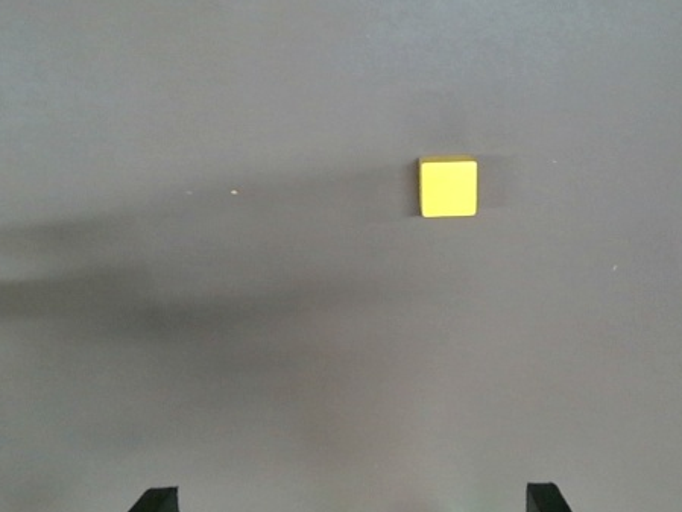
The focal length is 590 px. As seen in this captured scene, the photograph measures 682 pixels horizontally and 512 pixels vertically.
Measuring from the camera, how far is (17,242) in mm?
631

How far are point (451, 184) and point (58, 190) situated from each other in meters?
0.388

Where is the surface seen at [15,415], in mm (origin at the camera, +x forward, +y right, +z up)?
(695, -371, -183)

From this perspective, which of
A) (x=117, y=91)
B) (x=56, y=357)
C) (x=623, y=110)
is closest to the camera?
(x=623, y=110)

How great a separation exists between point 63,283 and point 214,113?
24.7 centimetres

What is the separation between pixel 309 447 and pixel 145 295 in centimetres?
24.8

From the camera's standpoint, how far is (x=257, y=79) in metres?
0.559

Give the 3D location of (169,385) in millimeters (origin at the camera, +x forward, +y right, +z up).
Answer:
(664, -189, -144)

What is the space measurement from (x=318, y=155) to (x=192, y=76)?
13.6cm

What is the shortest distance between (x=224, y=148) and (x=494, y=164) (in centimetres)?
26.0

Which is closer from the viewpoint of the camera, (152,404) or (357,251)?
(357,251)

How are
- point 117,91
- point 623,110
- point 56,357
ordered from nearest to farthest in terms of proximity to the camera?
1. point 623,110
2. point 117,91
3. point 56,357

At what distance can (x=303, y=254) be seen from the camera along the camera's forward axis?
0.605m

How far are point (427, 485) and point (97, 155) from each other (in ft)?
1.652

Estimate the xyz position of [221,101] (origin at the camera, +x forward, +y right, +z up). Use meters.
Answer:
(0.569, -0.111, 0.145)

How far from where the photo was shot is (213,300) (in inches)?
24.77

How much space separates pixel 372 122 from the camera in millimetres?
560

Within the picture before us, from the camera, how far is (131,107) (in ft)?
1.898

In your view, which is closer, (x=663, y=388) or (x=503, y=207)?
(x=503, y=207)

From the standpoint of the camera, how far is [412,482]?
0.674m

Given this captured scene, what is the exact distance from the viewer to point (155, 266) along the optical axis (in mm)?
624

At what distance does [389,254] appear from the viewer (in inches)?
23.46
